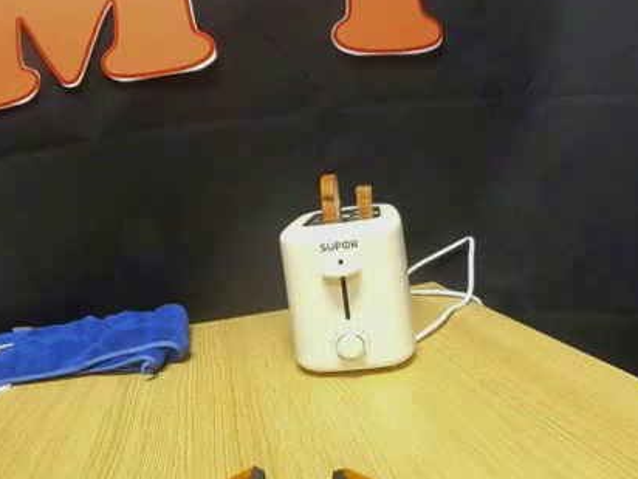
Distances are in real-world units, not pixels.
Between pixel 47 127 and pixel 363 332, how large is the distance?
0.53 metres

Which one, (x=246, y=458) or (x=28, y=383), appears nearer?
(x=246, y=458)

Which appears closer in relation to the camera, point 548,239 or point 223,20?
point 223,20

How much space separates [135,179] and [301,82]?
0.914ft

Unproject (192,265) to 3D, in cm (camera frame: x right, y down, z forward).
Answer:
(-18.5, 4.3, 69.8)

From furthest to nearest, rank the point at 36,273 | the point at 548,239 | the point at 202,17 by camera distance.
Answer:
the point at 548,239, the point at 36,273, the point at 202,17

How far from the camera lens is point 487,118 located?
0.72 m

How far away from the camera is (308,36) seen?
2.090 feet

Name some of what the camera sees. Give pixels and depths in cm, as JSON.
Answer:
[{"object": "blue towel", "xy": [72, 346], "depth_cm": 58.2}, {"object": "wooden table", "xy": [567, 461], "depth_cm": 27.1}, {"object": "cream toaster", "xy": [347, 289], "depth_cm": 46.9}]

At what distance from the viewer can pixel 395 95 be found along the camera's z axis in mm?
685

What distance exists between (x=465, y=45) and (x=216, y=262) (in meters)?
0.54

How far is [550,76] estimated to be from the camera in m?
0.69

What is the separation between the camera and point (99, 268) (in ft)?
2.19

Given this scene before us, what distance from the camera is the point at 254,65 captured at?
2.079ft

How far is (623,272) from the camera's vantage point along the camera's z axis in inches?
25.36

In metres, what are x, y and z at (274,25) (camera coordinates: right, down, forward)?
(-0.057, -0.341, 0.622)

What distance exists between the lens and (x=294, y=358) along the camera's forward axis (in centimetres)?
54.4

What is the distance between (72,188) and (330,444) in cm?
52.7
